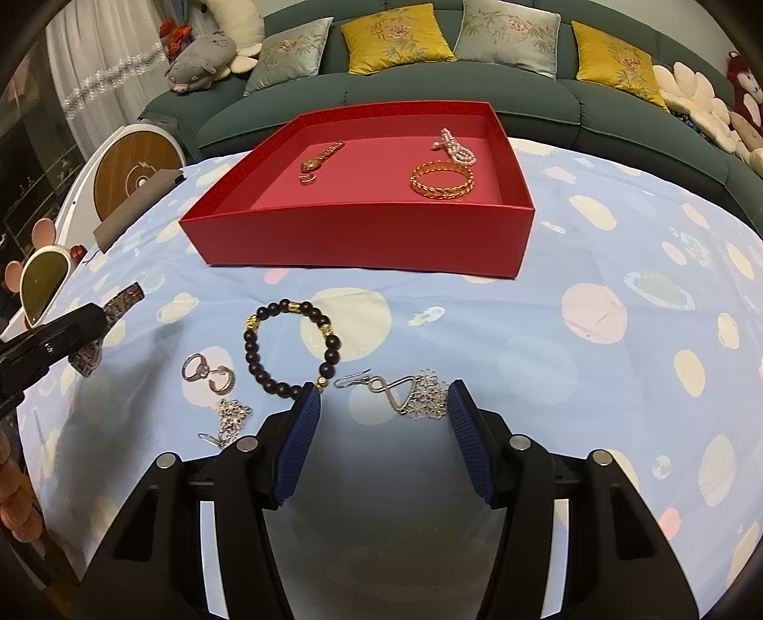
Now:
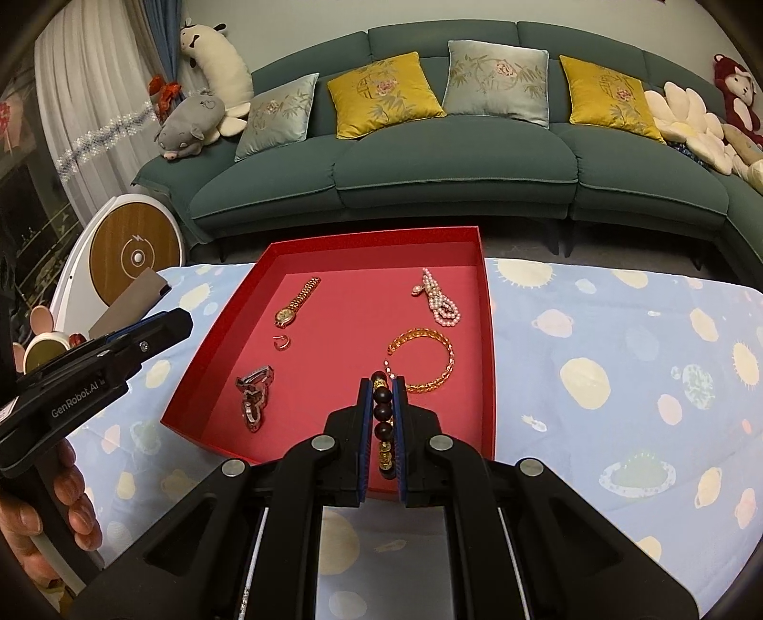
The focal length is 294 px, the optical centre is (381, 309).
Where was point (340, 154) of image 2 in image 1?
[352, 83]
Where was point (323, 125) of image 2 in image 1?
[335, 65]
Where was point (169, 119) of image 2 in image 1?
[181, 56]
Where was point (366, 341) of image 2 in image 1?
[391, 173]
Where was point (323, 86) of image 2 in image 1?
[337, 30]
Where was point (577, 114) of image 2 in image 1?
[583, 72]
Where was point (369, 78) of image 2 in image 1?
[383, 22]
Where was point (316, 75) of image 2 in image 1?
[330, 19]
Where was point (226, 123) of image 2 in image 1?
[237, 61]
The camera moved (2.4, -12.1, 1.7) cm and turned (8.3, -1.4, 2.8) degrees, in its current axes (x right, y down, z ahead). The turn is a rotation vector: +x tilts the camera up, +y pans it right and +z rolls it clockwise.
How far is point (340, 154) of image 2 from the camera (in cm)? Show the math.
In image 1: (352, 83)
Lens distortion: too large to triangulate
Estimated depth ≈ 84.1 cm
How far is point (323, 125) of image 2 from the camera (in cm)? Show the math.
In image 1: (335, 65)
Lens distortion: too large to triangulate
Estimated depth ≈ 109.6 cm
